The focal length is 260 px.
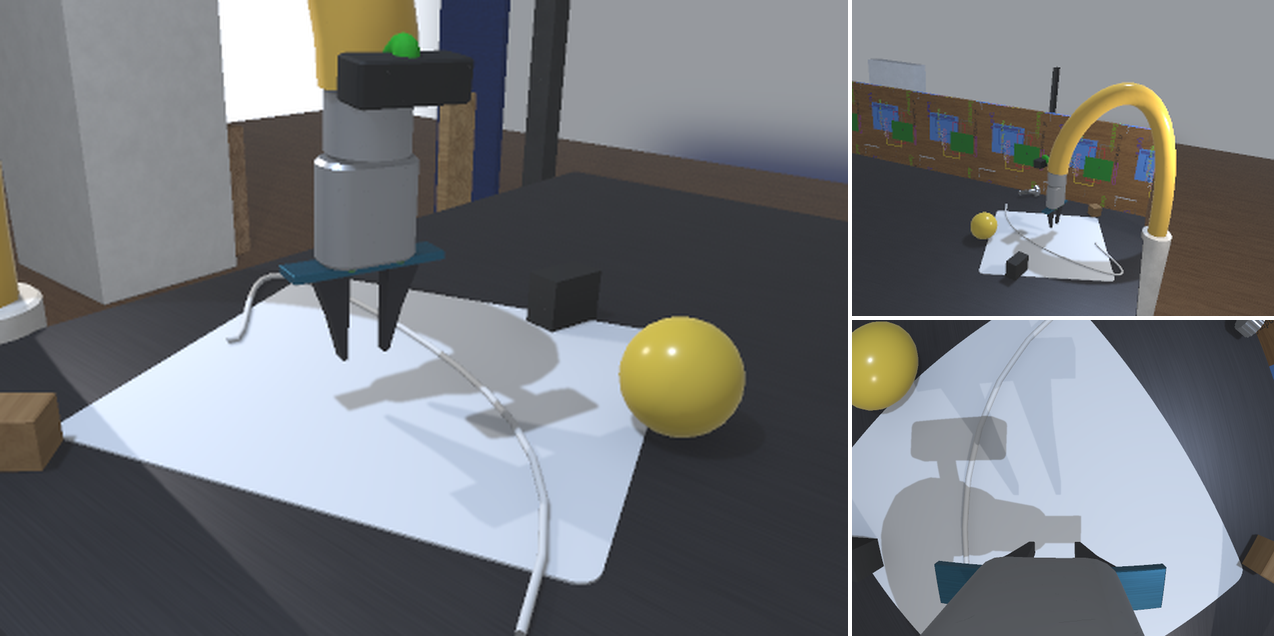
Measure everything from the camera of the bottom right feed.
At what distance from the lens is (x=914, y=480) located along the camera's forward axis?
199 mm

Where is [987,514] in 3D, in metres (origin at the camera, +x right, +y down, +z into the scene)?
(-0.061, 0.029, 0.200)

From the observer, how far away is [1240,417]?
0.19 metres

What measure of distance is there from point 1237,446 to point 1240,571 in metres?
0.12

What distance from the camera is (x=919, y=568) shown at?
8.09 inches

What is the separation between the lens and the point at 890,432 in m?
0.20

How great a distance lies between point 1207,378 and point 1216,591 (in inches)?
7.90

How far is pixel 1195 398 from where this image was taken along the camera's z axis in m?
0.19

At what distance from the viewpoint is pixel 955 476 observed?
0.20m

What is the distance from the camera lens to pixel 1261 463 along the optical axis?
0.19m

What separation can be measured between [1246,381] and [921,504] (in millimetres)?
319

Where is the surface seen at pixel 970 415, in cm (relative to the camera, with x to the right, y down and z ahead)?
(-7.5, -5.1, 19.4)

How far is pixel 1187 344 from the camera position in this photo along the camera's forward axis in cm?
18.7

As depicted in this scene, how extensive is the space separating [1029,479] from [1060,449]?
33 millimetres

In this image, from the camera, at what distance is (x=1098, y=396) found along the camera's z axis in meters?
0.19

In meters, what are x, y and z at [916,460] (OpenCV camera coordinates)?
(-0.126, -0.015, 0.198)
